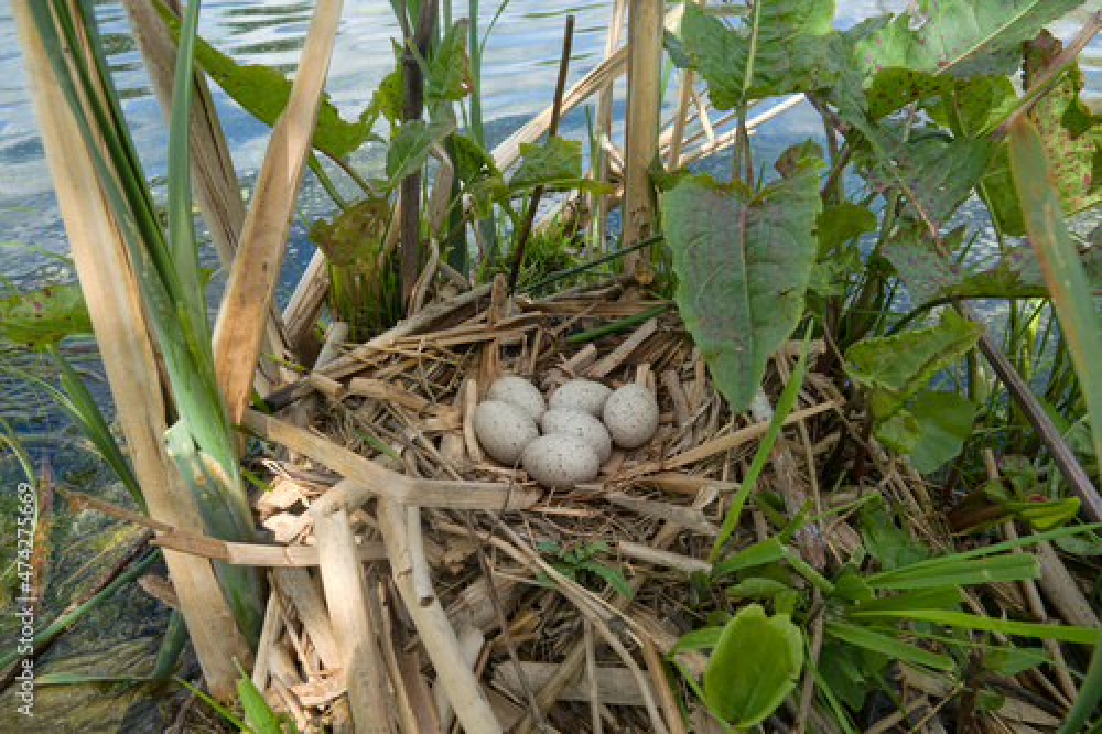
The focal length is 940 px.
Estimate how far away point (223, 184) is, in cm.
54.7
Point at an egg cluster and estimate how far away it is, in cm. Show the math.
Location: (563, 426)
Edges: (474, 430), (657, 422)
Size in pixels = √((657 - 474)² + (430 - 422)²) = 183 px
Real size ≈ 12.5 cm
Distance = focal length · real size / size in pixels = 940 · 12.5 / 183 = 64.2 cm
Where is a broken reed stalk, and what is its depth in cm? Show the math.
Location: (549, 133)
Edges: (512, 292), (571, 14)
Size in pixels = √((571 - 512)² + (292 - 14)²) = 284 px
Real size ≈ 18.4 cm
Distance = focal length · real size / size in pixels = 940 · 18.4 / 284 = 60.9 cm
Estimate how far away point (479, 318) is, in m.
0.688
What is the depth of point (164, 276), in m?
0.452
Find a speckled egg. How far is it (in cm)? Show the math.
Location: (560, 461)
Edges: (521, 457), (600, 466)
Size in pixels = √((600 - 521)² + (466 - 457)²) = 80 px
Real size ≈ 5.1 cm
Distance = focal length · real size / size in pixels = 940 · 5.1 / 80 = 59.9 cm
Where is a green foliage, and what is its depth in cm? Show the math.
Location: (741, 270)
Edges: (732, 406), (750, 190)
Size in pixels = √((750 - 732)² + (406 - 190)²) = 217 px
Real size ≈ 11.3 cm
Distance = focal length · real size / size in pixels = 940 · 11.3 / 217 = 48.9 cm
